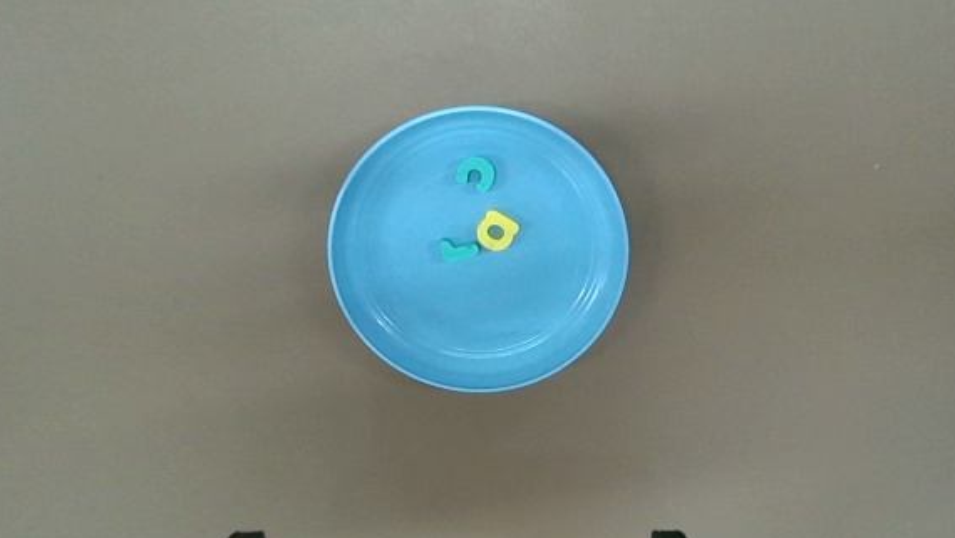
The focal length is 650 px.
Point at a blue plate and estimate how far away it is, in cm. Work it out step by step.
Pixel: (491, 320)
Edges: (329, 249), (627, 249)
Apparent size = 627 - 329 = 298 px
Physical size ≈ 19.6 cm
Depth = focal length · physical size / apparent size = 650 · 19.6 / 298 = 42.8 cm
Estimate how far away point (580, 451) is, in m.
0.512
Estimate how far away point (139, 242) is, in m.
0.438
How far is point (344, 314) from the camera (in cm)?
46.2
